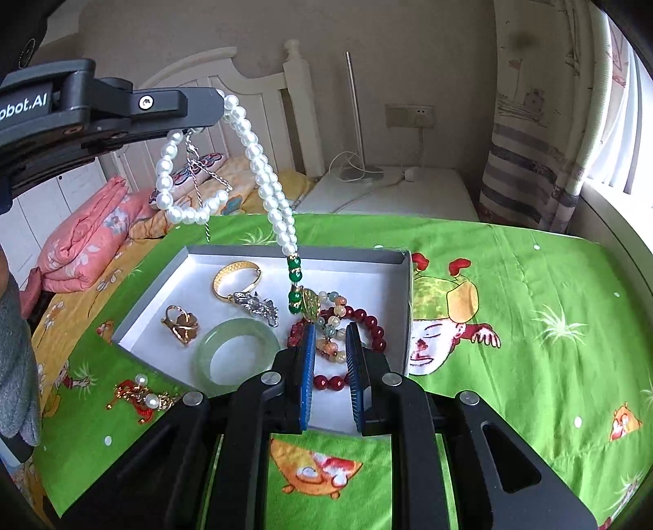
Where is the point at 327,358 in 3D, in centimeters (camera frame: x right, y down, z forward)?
(-0.1, 7.0, 18.9)

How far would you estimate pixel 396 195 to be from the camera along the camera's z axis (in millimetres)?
693

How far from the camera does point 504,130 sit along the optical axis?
0.452 m

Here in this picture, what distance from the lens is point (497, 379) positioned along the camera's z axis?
0.147 meters

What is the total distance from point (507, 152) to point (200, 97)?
0.676 m

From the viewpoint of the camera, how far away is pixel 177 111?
7.5 cm

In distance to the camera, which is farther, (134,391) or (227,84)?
(227,84)

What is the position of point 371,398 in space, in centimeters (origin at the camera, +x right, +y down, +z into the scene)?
(1.3, 3.9, 6.9)

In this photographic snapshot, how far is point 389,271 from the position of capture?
0.245 metres

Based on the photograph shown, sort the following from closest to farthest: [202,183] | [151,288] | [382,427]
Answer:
[382,427] → [151,288] → [202,183]

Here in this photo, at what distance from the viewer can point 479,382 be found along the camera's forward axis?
150mm

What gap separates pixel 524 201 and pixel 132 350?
82.7 cm

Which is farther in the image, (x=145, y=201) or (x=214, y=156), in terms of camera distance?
(x=145, y=201)

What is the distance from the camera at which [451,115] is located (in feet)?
2.271

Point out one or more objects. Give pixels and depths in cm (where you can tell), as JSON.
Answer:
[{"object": "silver brooch", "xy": [257, 306], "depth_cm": 22.9}, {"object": "green cartoon-print cloth", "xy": [510, 326], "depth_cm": 17.9}, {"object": "jade bangle", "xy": [235, 355]}, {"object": "red bead bracelet", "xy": [370, 324]}, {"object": "gold ring", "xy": [180, 324]}, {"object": "gold bangle", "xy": [237, 279]}]

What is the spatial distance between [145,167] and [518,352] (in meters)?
1.804

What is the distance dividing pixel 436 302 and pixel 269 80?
96.6cm

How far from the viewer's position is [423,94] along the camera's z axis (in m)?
0.677
